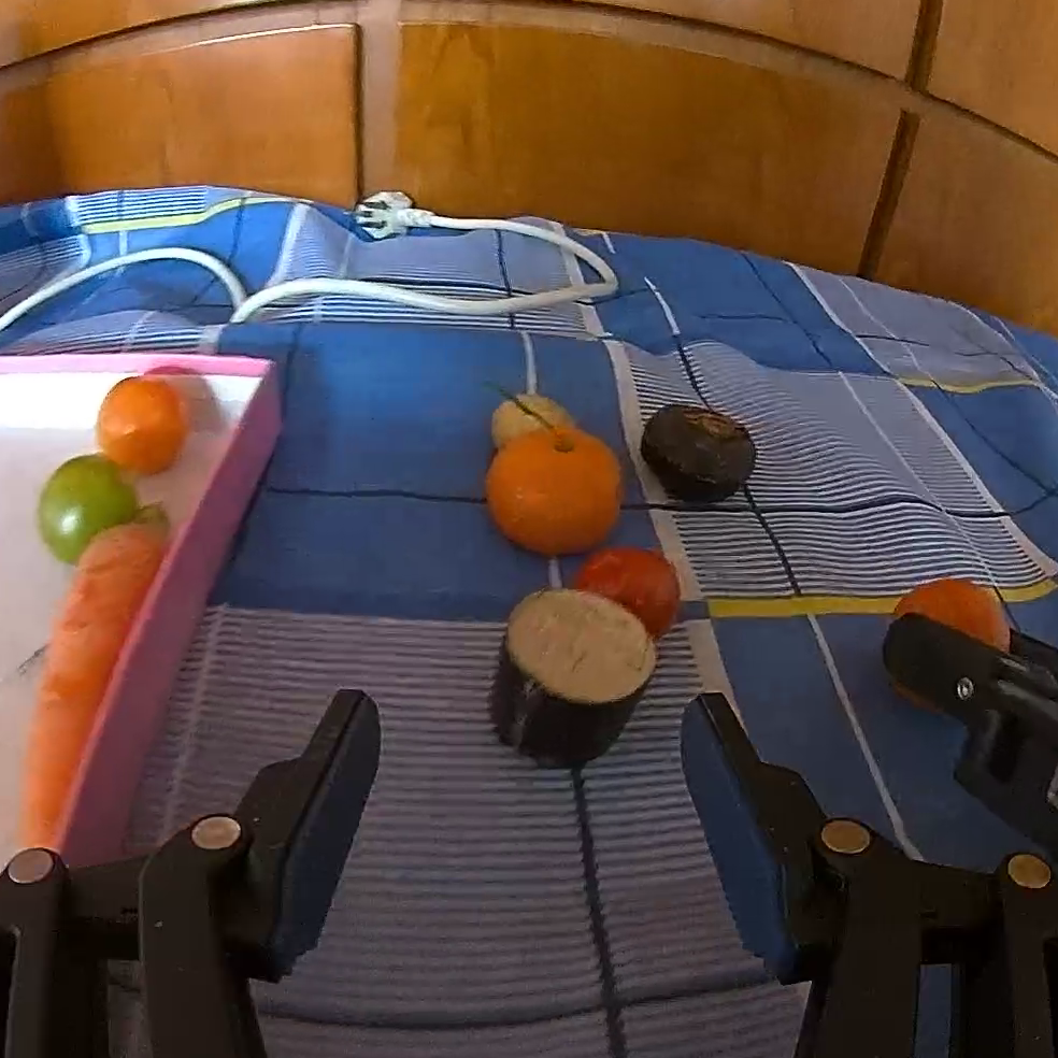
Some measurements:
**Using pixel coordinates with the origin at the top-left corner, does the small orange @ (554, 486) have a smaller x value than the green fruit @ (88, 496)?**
no

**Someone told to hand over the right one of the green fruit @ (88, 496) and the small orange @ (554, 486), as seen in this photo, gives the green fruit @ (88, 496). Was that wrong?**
yes

